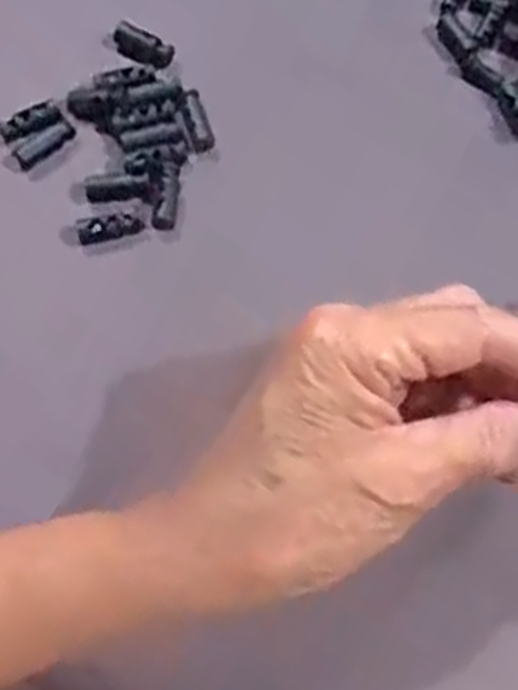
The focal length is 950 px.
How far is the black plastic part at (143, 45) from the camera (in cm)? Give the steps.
Edge pixels: (112, 32), (171, 61)
Physical span ≈ 2.6 cm
Span in the image = √((171 - 112)² + (61 - 32)²) = 66 px
Distance = focal length × physical span / span in the image = 950 × 2.6 / 66 = 37.4 cm
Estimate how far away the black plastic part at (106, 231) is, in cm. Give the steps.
Edge pixels: (76, 234), (144, 221)
Physical span ≈ 2.6 cm
Span in the image = √((144 - 76)² + (234 - 221)²) = 69 px
Distance = focal length × physical span / span in the image = 950 × 2.6 / 69 = 35.8 cm
